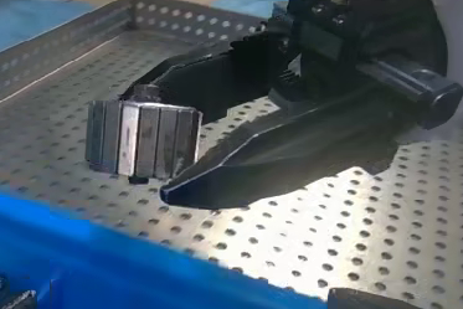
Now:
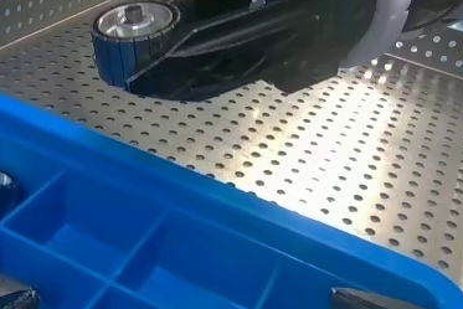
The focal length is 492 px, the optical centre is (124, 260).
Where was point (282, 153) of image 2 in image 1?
[293, 210]
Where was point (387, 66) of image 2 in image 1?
hidden
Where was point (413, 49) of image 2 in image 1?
hidden
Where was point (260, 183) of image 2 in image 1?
[275, 248]
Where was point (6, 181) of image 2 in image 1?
out of view
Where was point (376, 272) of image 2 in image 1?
out of view
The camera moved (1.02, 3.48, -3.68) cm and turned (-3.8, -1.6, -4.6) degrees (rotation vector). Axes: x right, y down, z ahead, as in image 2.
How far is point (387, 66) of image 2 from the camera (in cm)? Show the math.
Same point in image 1: hidden, so can't triangulate
Estimated depth ≈ 51.0 cm
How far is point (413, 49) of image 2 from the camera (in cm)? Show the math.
Same point in image 1: hidden, so can't triangulate
Estimated depth ≈ 52.4 cm
